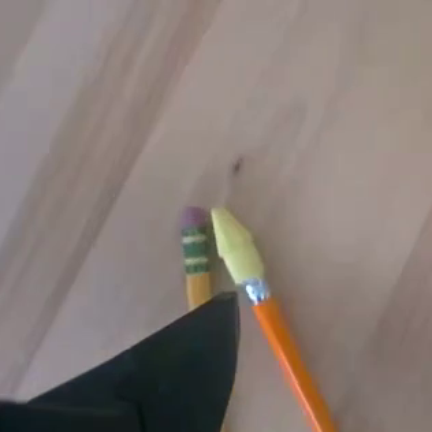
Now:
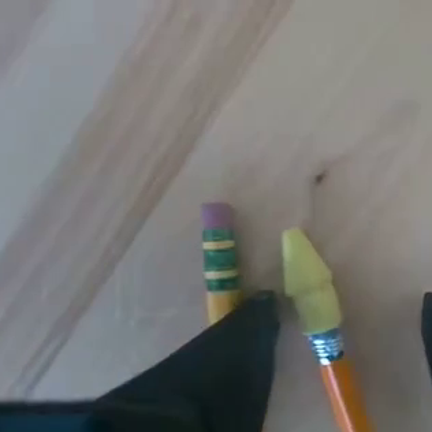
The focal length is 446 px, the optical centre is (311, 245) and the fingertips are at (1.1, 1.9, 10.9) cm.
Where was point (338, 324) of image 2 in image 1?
[261, 273]
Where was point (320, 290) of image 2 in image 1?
[242, 248]
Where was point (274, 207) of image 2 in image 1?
[206, 191]
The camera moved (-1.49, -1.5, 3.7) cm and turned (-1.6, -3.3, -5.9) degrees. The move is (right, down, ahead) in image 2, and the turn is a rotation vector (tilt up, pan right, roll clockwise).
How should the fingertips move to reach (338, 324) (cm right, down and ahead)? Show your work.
In image 1: (261, 273)
Lens distortion: small
With the camera's turn undone = (261, 273) rotated by (1.6, 3.3, 5.9) degrees = (285, 256)
Shift in y = 256 - 324 = -68 px
Pixels from centre = 256 - 245 = 11 px
Depth = (focal length * move down - pixels from centre * move ahead) / shift = (446 * (-1.5) - 11 * 3.7) / (-68) = (-669 - 40.7) / (-68) = -709.7 / (-68) = 10.4 cm
Right of the camera = (x - centre x) * depth / focal length = (338 - 311) * 10.4 / 446 = 0.6 cm
Down from the camera = (y - centre y) * depth / focal length = (324 - 245) * 10.4 / 446 = 1.8 cm
Offset = (right, down, depth) - fingertips = (0.6, 1.8, 10.4) - (1.1, 1.9, 10.9) = (-0.5, -0.1, -0.5) cm
Between the fingers? yes
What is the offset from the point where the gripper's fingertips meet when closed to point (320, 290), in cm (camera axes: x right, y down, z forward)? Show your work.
In image 1: (242, 248)
Lens distortion: small
With the camera's turn undone = (242, 248) rotated by (1.6, 3.3, 5.9) degrees = (269, 230)
Shift in y = 230 - 290 = -60 px
Pixels from centre = 230 - 245 = -15 px
Depth = (focal length * move down - pixels from centre * move ahead) / shift = (446 * (-1.5) - (-15) * 3.7) / (-60) = (-669 - (-55.5)) / (-60) = -613.5 / (-60) = 10.2 cm
Right of the camera = (x - centre x) * depth / focal length = (320 - 311) * 10.2 / 446 = 0.2 cm
Down from the camera = (y - centre y) * depth / focal length = (290 - 245) * 10.2 / 446 = 1.0 cm
Offset = (right, down, depth) - fingertips = (0.2, 1.0, 10.2) - (1.1, 1.9, 10.9) = (-0.9, -0.9, -0.7) cm
Between the fingers? maybe
